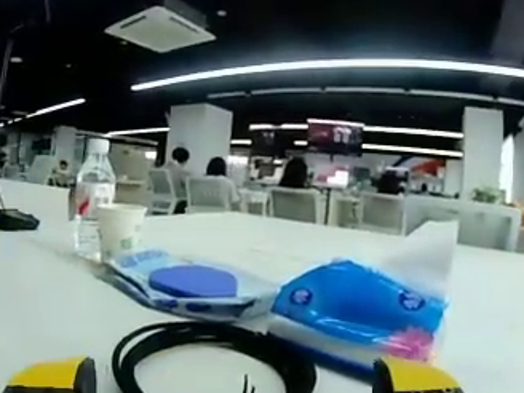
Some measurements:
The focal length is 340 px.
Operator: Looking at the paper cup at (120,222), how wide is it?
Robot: 0.054m
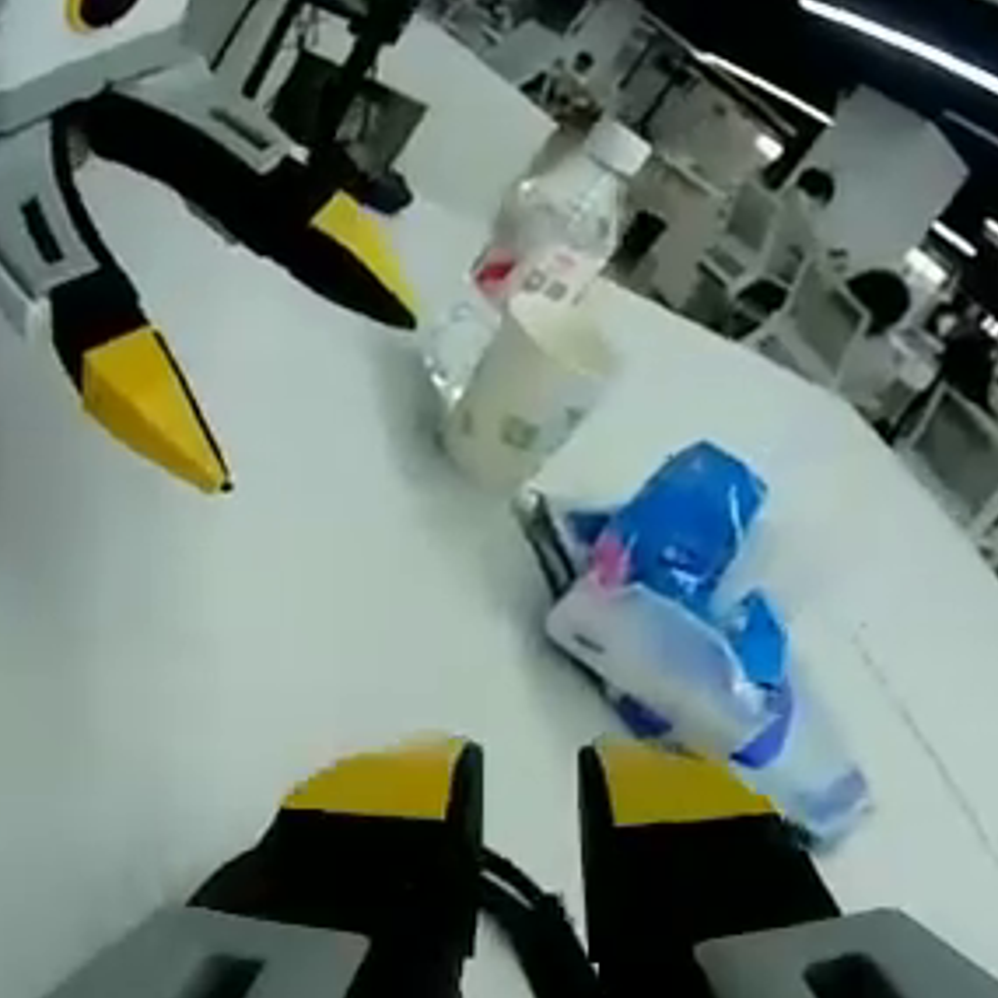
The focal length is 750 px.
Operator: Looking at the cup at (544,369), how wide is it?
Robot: 0.056m
